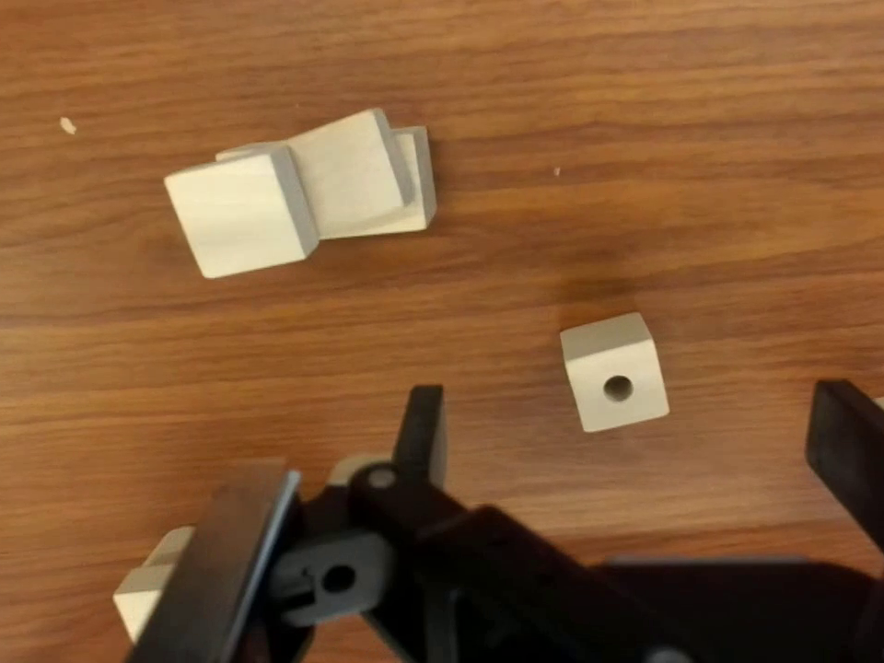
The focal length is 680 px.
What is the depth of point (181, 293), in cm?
25.0
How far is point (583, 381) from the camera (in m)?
0.226
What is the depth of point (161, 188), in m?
0.239
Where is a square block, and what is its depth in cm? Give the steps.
Location: (609, 346)
Edges: (601, 320), (627, 424)
Apparent span = sqrt((627 - 601)^2 + (424 - 320)^2) = 107 px
Actual span ≈ 3.8 cm
Distance = focal length * actual span / apparent span = 680 * 3.8 / 107 = 24.1 cm
